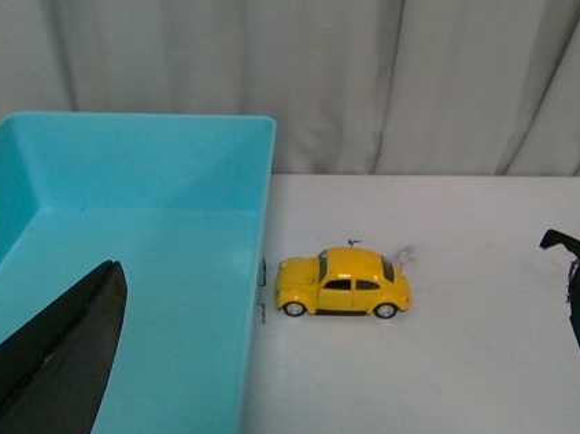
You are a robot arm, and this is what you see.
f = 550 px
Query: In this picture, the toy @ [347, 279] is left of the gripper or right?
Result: right
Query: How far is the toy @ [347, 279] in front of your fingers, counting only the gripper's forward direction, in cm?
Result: 22.8
